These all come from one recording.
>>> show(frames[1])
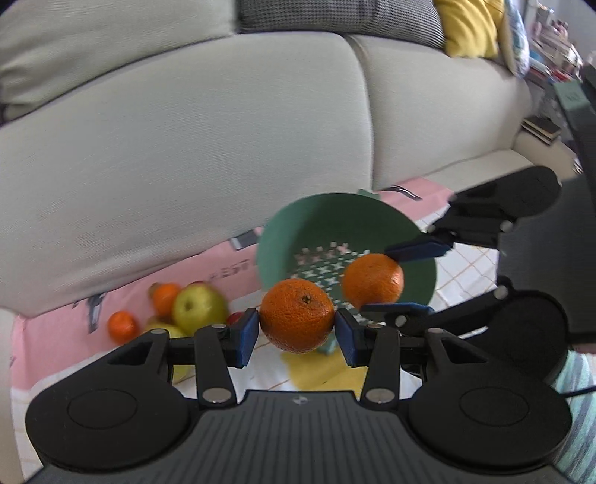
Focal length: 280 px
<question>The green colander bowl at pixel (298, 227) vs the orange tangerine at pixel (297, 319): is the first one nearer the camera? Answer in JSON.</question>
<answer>{"value": false}</answer>
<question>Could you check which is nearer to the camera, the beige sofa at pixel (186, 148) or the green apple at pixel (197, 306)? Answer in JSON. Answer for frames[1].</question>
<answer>{"value": "green apple"}</answer>
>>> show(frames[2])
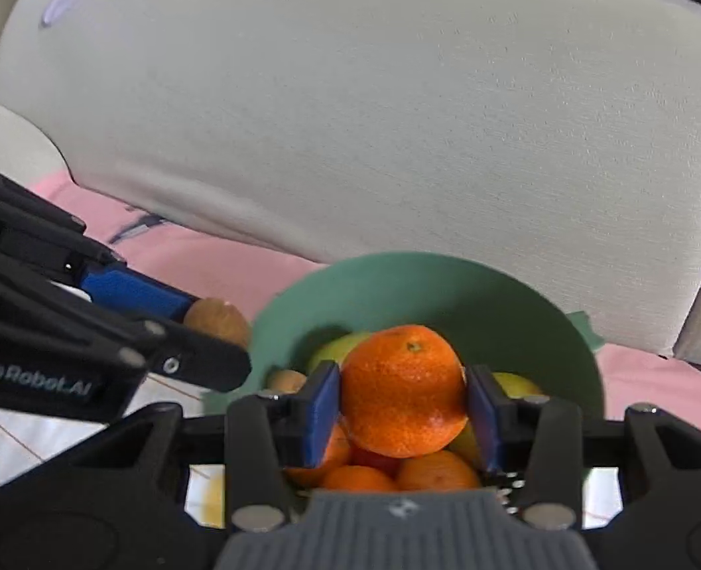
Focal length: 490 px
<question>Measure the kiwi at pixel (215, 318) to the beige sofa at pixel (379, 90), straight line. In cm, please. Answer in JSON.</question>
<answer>{"value_cm": 28.1}</answer>
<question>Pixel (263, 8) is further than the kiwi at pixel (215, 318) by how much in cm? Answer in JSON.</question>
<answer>{"value_cm": 22.6}</answer>
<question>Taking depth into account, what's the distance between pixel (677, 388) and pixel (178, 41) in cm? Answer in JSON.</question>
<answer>{"value_cm": 55.8}</answer>
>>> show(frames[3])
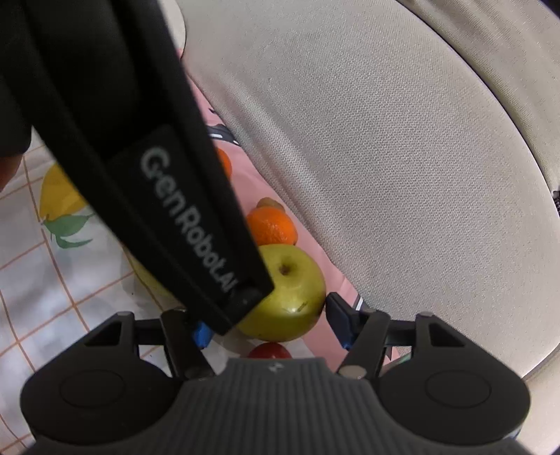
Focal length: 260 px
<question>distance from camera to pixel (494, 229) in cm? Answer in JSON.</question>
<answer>{"value_cm": 21.5}</answer>
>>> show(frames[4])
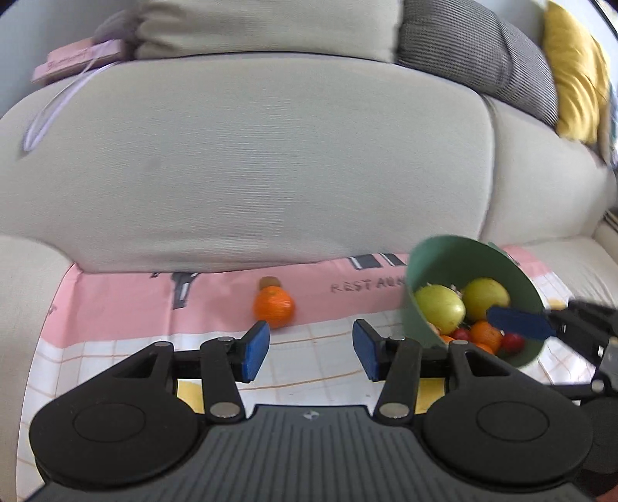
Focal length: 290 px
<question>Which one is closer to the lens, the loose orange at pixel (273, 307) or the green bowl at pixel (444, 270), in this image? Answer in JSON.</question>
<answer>{"value": "loose orange"}</answer>
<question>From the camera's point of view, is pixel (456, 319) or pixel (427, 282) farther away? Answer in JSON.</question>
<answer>{"value": "pixel (427, 282)"}</answer>
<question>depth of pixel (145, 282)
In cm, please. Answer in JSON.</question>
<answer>{"value_cm": 34.7}</answer>
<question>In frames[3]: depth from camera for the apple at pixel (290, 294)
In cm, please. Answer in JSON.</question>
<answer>{"value_cm": 12.8}</answer>
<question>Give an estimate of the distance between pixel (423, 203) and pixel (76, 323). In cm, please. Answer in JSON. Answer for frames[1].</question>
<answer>{"value_cm": 61.0}</answer>
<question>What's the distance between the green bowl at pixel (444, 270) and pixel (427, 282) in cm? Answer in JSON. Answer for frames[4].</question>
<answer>{"value_cm": 3.0}</answer>
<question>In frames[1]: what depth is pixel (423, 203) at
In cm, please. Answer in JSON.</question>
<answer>{"value_cm": 47.1}</answer>
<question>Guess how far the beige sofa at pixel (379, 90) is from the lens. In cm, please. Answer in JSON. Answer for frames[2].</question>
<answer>{"value_cm": 38.9}</answer>
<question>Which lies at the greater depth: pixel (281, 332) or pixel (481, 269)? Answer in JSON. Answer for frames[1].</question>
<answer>{"value": "pixel (481, 269)"}</answer>
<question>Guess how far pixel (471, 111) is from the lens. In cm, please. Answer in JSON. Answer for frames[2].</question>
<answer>{"value_cm": 37.0}</answer>
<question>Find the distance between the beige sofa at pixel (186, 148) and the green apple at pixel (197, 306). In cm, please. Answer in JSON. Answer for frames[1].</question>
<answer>{"value_cm": 21.5}</answer>
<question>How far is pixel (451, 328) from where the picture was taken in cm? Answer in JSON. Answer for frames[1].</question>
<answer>{"value_cm": 10.0}</answer>
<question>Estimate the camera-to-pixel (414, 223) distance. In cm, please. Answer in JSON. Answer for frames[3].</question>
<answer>{"value_cm": 24.9}</answer>
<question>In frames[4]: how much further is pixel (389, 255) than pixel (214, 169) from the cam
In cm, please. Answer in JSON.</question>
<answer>{"value_cm": 10.8}</answer>
